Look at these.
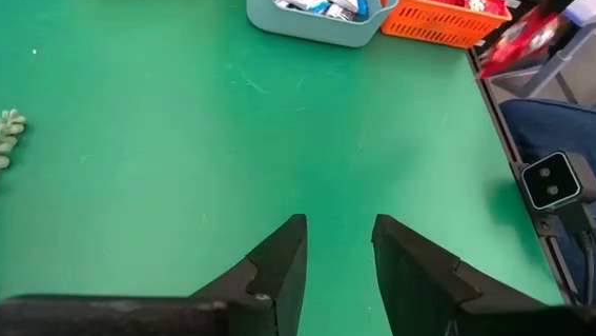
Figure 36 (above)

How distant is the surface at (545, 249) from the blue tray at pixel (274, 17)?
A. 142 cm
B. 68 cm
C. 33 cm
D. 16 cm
C
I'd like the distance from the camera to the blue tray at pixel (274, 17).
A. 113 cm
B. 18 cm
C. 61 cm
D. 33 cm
D
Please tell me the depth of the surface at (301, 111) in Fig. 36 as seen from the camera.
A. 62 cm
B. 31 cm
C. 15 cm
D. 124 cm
B
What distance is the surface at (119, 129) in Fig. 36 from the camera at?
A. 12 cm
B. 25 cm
B
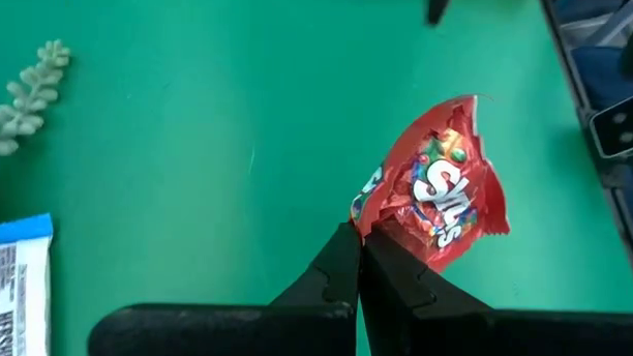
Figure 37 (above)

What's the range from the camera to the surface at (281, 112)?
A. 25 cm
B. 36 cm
A
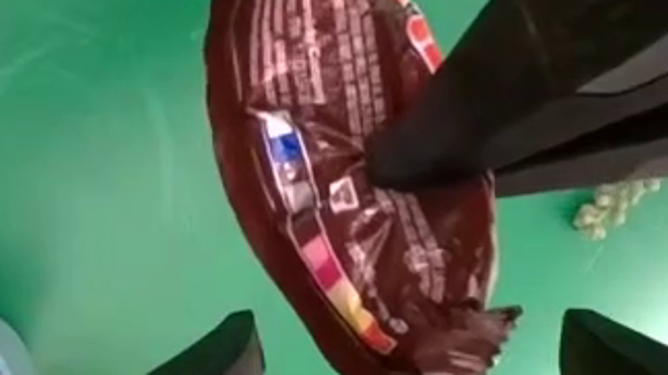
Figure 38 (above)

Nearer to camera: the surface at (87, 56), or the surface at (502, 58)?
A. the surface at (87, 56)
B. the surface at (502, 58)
B
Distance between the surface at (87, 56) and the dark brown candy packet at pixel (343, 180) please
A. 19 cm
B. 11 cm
B
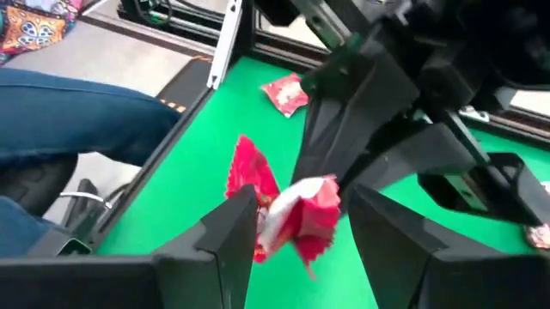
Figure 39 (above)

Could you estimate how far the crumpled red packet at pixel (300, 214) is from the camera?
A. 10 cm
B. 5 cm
A
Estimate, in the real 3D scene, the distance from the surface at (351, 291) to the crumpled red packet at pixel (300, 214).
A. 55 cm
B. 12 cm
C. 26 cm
C
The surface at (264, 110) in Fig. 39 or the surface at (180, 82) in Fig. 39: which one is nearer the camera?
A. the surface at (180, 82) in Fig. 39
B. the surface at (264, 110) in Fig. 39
B
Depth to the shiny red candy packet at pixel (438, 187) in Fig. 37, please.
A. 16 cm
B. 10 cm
B
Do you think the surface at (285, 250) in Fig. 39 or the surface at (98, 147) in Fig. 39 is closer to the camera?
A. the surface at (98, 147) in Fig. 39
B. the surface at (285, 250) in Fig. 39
B
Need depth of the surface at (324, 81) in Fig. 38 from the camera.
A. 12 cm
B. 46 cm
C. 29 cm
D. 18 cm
A
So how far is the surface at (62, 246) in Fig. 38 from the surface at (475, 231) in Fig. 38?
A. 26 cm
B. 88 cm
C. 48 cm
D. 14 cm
D
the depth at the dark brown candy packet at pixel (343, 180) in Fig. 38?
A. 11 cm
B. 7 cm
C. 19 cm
A
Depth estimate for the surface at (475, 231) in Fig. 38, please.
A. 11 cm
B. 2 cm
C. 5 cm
A
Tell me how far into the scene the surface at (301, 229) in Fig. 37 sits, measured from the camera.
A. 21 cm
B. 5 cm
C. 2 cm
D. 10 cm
A
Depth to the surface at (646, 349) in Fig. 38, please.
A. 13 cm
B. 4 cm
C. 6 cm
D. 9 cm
D
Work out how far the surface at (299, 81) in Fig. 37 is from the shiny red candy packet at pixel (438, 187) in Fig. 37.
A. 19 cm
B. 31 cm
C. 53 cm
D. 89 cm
A
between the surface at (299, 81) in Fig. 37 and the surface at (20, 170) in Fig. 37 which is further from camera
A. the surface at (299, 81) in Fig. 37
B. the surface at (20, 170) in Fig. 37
A
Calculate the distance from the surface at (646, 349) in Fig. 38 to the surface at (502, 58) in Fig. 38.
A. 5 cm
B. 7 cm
A
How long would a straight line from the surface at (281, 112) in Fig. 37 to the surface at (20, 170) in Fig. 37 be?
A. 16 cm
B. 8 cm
A
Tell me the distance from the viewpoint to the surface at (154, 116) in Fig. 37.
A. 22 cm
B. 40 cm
A
